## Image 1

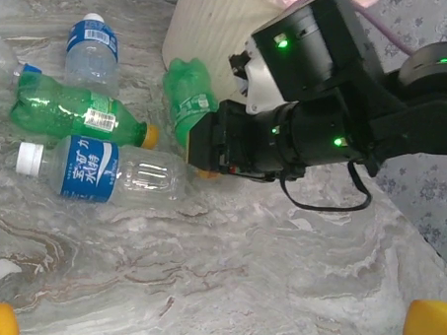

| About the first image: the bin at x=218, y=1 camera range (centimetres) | 49 |
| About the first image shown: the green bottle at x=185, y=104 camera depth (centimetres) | 45 |
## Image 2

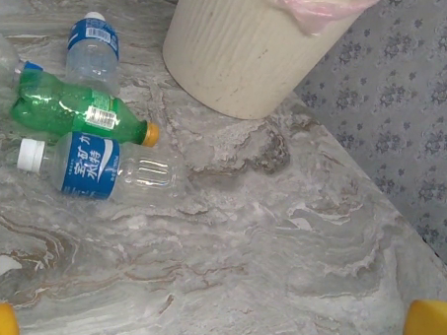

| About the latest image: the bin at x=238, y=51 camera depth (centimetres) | 52 |
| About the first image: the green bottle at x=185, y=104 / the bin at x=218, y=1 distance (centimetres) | 14 |
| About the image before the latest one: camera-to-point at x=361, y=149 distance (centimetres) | 29 |
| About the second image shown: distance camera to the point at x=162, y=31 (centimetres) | 67 |
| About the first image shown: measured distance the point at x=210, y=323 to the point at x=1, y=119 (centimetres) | 31 |
